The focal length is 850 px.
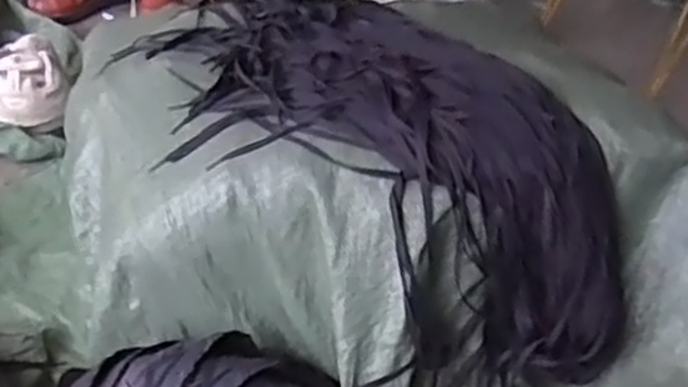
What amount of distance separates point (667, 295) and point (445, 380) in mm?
297

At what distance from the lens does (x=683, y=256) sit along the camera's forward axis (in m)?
1.031

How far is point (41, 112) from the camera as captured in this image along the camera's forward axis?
1305 millimetres

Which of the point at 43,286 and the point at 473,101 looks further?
the point at 43,286

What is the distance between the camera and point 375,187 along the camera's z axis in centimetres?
87.7

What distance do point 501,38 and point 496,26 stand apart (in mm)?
27

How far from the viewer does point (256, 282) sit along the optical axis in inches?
37.06

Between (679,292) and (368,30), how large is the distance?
19.53 inches

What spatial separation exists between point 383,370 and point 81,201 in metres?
0.399

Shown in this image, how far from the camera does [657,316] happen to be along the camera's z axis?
1.043m

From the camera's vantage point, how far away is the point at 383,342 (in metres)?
0.891

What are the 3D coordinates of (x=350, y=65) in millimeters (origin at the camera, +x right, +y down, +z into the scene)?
(7, -144, 960)

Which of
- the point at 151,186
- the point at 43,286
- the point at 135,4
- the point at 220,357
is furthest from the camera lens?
the point at 135,4

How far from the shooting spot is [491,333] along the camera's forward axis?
1003 millimetres

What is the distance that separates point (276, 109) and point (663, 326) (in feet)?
1.762

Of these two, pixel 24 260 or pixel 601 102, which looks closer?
pixel 601 102

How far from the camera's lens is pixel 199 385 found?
80.7 cm

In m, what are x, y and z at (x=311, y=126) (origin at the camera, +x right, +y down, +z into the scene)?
(-0.035, -0.072, 0.909)

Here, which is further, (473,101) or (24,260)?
(24,260)

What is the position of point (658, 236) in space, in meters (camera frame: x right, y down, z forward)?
(0.387, 0.053, 1.051)

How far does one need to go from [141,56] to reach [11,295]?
1.153 feet

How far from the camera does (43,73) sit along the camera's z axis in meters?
1.292

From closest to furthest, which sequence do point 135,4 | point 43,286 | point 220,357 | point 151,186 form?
1. point 220,357
2. point 151,186
3. point 43,286
4. point 135,4
